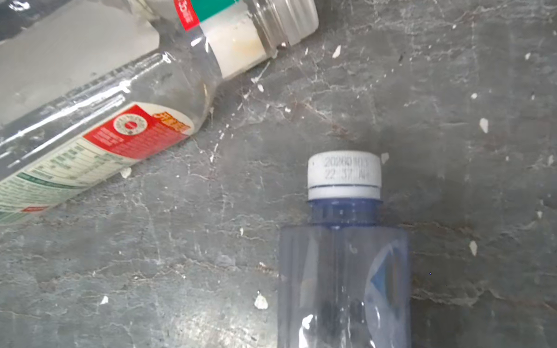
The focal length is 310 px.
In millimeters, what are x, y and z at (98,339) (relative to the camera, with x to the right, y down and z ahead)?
(-103, 92, 198)

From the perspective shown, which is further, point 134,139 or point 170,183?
point 170,183

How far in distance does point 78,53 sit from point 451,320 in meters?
0.205

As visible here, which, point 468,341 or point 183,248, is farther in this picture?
point 183,248

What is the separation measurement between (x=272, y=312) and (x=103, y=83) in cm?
12.7

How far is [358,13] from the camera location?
17.2cm

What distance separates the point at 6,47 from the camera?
16.6 cm

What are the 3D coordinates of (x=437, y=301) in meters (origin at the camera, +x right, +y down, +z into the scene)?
(0.077, 0.057, 0.140)

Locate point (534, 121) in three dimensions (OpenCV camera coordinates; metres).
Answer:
(0.123, -0.024, 0.136)

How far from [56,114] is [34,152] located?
0.018 meters

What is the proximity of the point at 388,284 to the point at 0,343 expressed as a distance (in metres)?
0.250

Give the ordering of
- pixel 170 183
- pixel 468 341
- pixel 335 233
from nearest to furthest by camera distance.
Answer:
pixel 335 233 < pixel 468 341 < pixel 170 183

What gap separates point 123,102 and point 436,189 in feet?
0.482

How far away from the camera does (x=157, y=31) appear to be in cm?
15.4

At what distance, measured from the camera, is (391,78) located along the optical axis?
0.530 ft

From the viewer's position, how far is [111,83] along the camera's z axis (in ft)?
0.477

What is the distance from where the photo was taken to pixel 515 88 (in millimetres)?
140

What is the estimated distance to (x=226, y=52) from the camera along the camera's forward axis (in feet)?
0.515

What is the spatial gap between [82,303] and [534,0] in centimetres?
29.6

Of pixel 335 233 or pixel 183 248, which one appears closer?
pixel 335 233

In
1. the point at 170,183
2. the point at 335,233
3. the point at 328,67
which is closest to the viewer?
the point at 335,233

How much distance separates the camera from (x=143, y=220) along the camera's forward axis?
19.9cm

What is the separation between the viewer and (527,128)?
0.447ft
